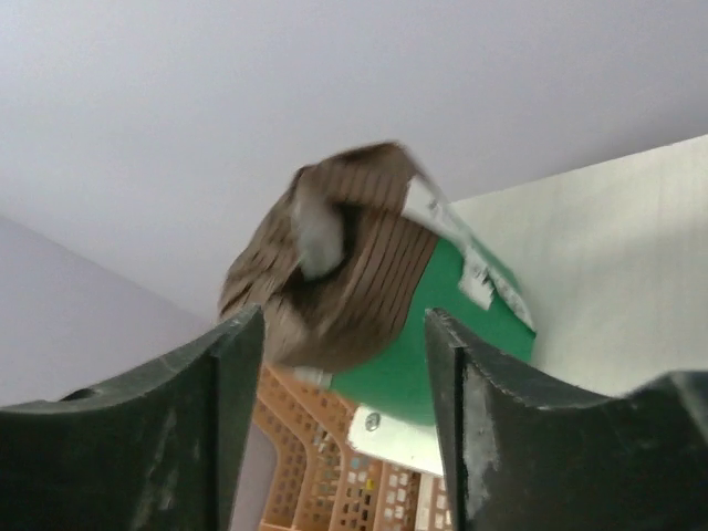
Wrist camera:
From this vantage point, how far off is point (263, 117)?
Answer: Its depth is about 40.3 centimeters.
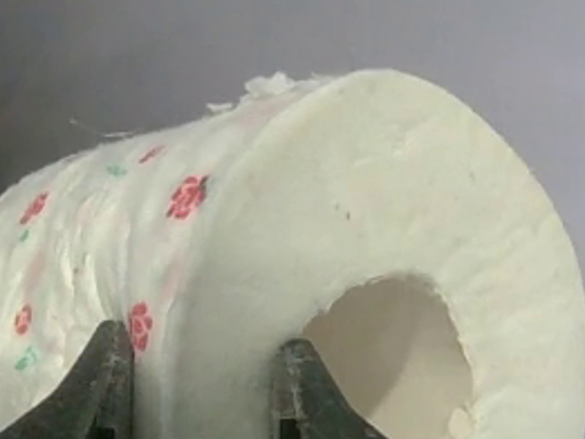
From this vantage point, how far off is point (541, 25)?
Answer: Its depth is about 31.0 centimeters.
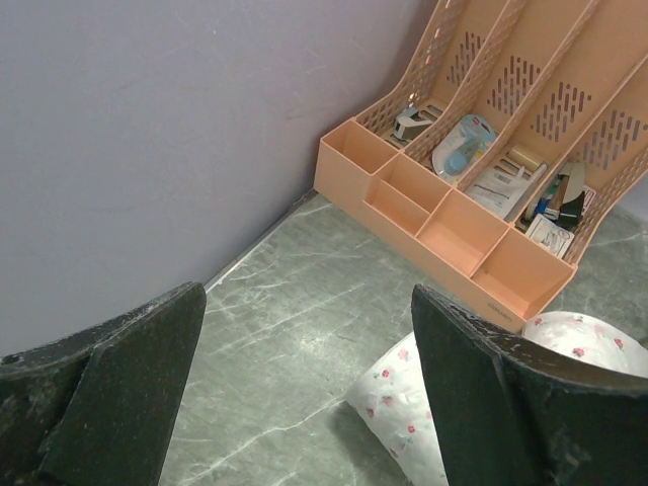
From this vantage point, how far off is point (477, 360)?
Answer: Its depth is about 9.8 centimeters.
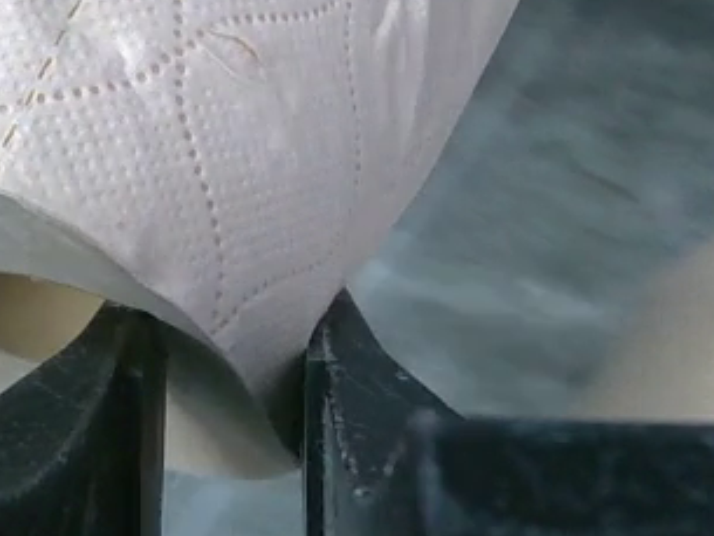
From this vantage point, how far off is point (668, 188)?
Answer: Its depth is about 34.3 centimeters.
